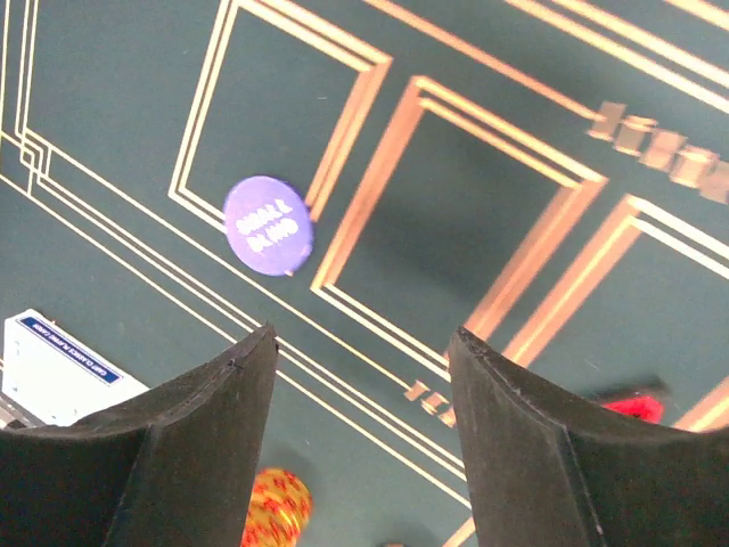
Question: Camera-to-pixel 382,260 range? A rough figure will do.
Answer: 8 inches

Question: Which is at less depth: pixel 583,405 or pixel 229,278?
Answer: pixel 583,405

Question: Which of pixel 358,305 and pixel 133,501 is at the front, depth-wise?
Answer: pixel 133,501

